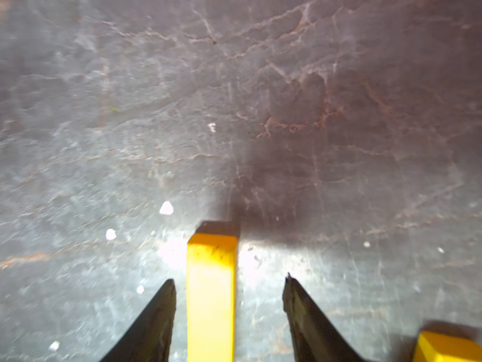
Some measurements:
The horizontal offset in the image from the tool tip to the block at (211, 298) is 1 cm to the left.
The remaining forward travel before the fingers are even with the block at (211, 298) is 2 cm.
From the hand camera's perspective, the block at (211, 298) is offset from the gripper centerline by 3 cm down.
